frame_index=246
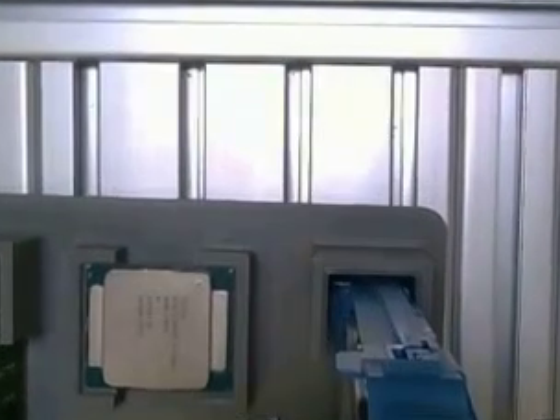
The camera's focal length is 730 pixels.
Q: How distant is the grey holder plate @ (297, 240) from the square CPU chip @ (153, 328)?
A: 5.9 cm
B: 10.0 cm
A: A: 5.9 cm
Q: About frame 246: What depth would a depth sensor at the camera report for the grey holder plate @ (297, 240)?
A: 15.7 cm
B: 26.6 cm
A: B: 26.6 cm
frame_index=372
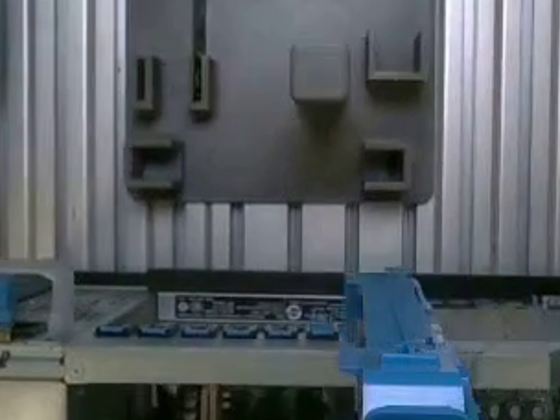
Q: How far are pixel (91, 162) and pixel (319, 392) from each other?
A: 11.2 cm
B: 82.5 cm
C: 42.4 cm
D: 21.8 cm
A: D: 21.8 cm
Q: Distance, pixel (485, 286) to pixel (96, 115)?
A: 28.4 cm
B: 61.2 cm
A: A: 28.4 cm
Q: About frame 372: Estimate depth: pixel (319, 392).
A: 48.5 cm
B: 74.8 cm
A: A: 48.5 cm
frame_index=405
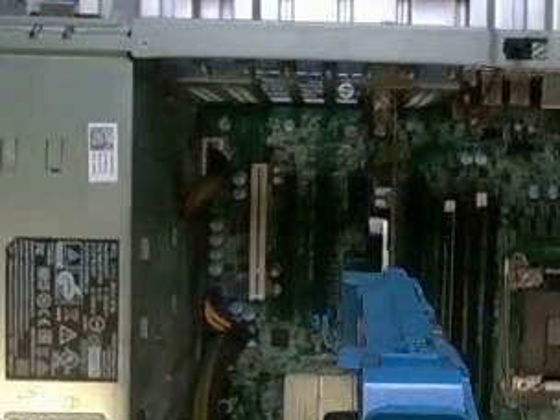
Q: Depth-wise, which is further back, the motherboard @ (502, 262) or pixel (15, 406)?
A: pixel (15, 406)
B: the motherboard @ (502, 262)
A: B: the motherboard @ (502, 262)
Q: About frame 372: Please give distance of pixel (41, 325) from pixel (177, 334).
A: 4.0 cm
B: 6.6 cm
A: B: 6.6 cm
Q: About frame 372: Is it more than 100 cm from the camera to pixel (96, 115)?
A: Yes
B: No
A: B: No
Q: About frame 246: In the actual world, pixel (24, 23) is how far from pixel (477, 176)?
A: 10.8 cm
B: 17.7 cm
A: B: 17.7 cm
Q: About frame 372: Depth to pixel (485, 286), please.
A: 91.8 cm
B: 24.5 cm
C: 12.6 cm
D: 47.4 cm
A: D: 47.4 cm
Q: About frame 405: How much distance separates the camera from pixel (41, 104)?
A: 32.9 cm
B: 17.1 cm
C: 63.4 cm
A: A: 32.9 cm
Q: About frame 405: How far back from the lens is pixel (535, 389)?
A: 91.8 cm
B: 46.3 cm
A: B: 46.3 cm
